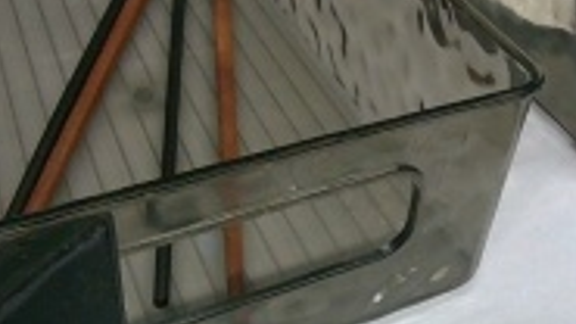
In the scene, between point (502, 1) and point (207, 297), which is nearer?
point (207, 297)

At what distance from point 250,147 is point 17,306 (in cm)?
18.7

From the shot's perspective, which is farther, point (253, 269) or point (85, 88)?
point (85, 88)

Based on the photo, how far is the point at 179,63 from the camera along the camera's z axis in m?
0.290

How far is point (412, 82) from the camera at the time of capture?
225mm

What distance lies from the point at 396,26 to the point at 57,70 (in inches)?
5.65

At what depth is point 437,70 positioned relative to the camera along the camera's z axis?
20.9 cm

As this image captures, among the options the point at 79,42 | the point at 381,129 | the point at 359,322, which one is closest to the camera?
the point at 381,129

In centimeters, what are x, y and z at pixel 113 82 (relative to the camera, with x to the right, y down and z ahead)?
(-6.7, -3.1, 28.5)

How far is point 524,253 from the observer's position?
21.9 cm

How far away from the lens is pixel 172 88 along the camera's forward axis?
277mm

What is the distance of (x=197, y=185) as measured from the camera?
0.135m

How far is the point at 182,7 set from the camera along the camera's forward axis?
32.2 centimetres

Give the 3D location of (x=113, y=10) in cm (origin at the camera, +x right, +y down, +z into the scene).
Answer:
(-7.4, -6.5, 31.5)

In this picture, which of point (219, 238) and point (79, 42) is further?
point (79, 42)

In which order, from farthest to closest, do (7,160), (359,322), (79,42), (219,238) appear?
(79,42) → (7,160) → (219,238) → (359,322)

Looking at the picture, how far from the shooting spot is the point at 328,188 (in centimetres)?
15.3

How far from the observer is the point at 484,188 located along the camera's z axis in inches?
7.01

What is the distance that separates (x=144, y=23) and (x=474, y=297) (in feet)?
0.639

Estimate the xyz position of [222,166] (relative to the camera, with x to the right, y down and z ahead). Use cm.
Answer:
(-1.2, 0.1, 13.7)

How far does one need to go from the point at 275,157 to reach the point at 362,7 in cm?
12.4

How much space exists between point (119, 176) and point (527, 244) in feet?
0.468

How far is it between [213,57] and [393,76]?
9.3 cm
